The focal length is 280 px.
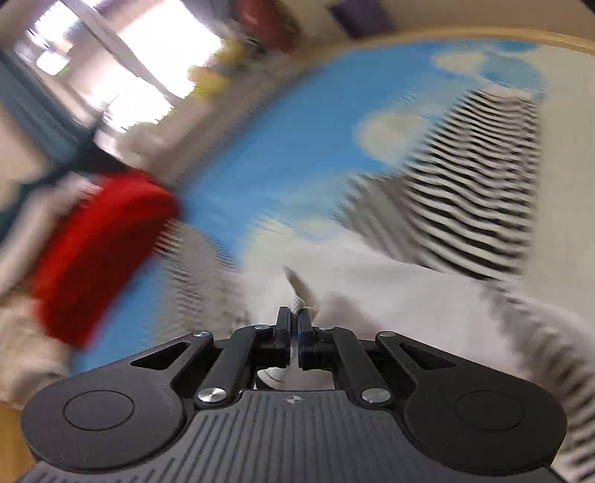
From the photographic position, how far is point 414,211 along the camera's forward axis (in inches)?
11.50

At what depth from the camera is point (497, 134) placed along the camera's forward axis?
0.286m

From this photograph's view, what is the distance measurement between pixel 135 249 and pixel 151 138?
26.93 inches

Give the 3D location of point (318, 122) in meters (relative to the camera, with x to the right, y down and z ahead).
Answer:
(0.057, -0.302, 0.618)

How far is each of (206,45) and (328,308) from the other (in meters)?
2.112

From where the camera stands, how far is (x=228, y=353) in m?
0.078

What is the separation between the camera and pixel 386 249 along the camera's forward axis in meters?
0.300

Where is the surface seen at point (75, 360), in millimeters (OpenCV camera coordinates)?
(-716, 364, 646)

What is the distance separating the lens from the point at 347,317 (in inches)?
10.46

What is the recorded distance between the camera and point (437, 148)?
34.0 centimetres

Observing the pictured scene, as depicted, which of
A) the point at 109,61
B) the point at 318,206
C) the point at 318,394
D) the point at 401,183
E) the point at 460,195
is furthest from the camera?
the point at 109,61

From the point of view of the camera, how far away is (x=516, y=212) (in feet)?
0.723

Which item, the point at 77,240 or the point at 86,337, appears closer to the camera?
the point at 77,240

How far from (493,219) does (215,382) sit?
11.47 inches

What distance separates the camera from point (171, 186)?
112.5 centimetres

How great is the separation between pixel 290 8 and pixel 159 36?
1.102 metres

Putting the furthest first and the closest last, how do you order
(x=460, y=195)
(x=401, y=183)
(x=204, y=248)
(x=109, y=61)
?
(x=109, y=61) > (x=204, y=248) > (x=401, y=183) > (x=460, y=195)

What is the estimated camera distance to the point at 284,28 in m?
0.999

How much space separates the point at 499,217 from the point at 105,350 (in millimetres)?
889

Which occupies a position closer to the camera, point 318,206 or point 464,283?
point 464,283

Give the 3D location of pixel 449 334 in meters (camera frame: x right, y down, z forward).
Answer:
(0.132, 0.073, 0.206)

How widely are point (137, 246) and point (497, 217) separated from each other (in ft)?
2.515

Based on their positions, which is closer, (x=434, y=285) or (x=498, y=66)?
(x=434, y=285)
